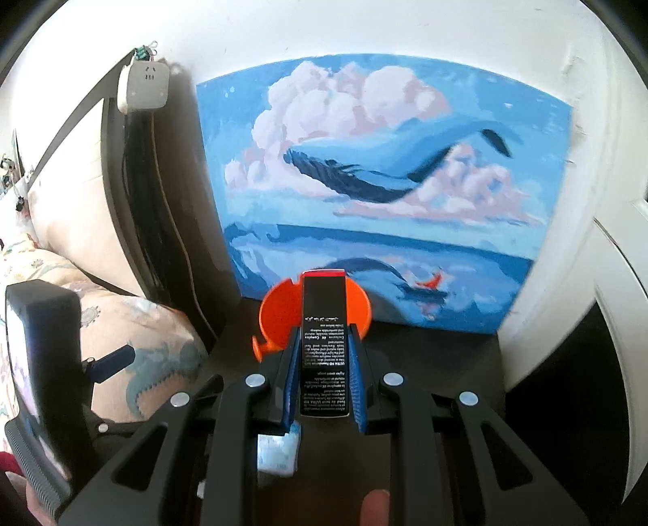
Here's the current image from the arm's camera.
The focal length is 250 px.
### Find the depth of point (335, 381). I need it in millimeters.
~102mm

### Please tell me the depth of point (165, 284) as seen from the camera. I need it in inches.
~15.0in

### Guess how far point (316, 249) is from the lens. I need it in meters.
~0.363m

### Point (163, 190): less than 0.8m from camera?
yes

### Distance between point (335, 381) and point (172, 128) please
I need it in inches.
~17.5in

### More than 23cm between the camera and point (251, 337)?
yes

